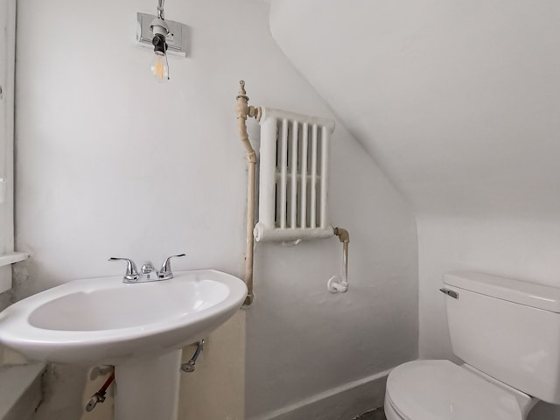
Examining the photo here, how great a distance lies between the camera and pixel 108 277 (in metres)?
0.86

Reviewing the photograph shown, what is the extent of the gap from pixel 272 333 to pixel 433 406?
61cm

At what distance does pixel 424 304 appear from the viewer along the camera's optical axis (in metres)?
1.50

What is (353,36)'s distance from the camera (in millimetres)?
954

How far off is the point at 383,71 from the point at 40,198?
49.7 inches

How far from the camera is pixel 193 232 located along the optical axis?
995mm

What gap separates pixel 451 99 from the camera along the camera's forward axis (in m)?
0.91

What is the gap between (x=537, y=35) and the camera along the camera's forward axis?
0.66 meters

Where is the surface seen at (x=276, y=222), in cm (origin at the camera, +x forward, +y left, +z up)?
(106, 1, -5)

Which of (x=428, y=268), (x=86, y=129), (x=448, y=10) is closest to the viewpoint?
(x=448, y=10)

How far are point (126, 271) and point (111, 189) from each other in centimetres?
29

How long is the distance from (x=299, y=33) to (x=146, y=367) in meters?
1.28

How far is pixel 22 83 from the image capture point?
2.64 ft

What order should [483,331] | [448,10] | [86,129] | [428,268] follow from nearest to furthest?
[448,10]
[86,129]
[483,331]
[428,268]

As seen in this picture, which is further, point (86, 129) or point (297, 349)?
point (297, 349)

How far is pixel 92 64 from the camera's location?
87 centimetres

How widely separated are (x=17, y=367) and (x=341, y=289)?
1.16 metres

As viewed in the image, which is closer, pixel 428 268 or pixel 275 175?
pixel 275 175

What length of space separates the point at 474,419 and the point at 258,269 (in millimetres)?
828

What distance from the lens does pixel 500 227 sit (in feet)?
3.87

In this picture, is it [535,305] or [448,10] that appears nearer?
[448,10]

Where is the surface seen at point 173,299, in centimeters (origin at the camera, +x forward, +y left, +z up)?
(84, 35, -29)

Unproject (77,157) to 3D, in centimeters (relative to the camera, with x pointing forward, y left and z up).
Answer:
(85, 67, 17)
